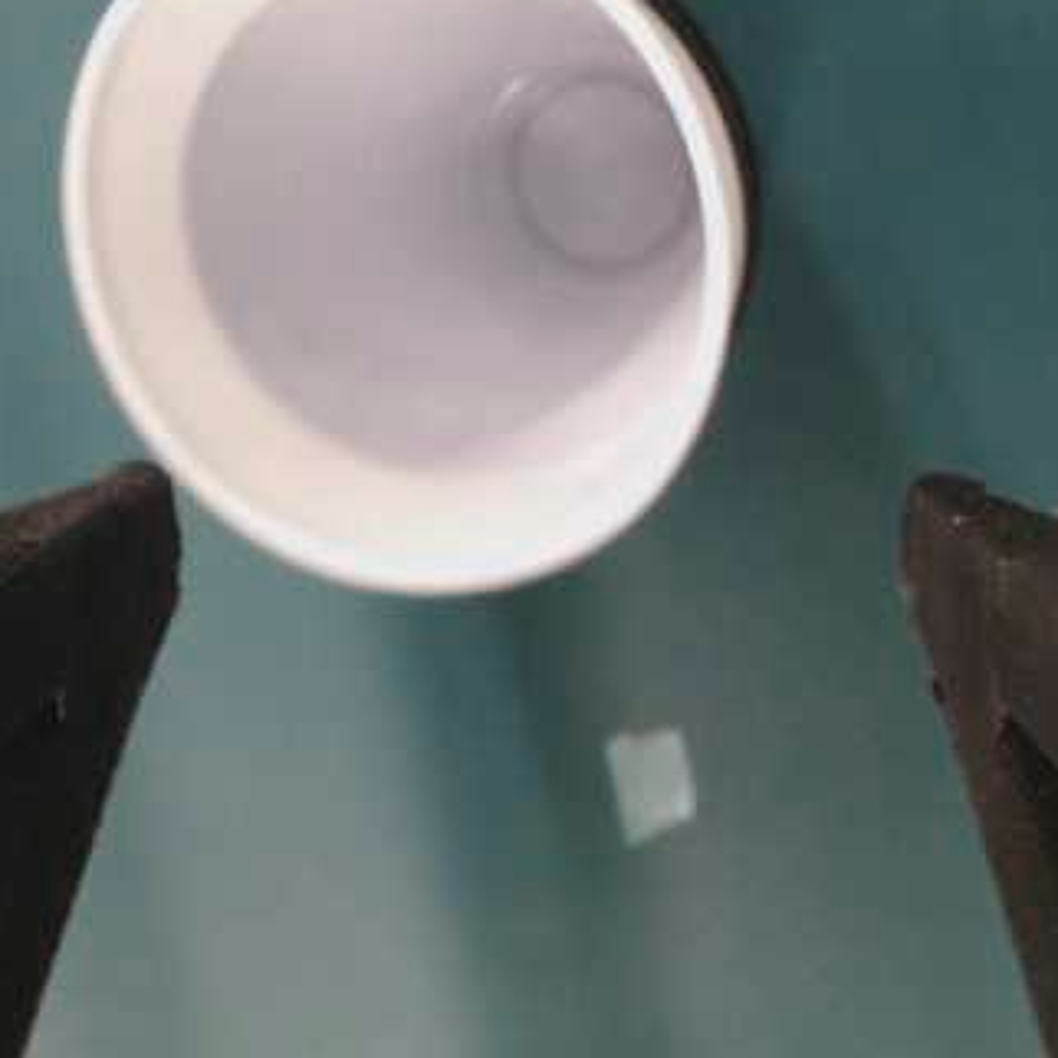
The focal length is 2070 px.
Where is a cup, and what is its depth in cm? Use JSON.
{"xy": [409, 211], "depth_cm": 28.1}
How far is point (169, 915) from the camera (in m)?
0.34
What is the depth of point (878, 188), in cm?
31.2
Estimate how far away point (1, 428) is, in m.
0.33
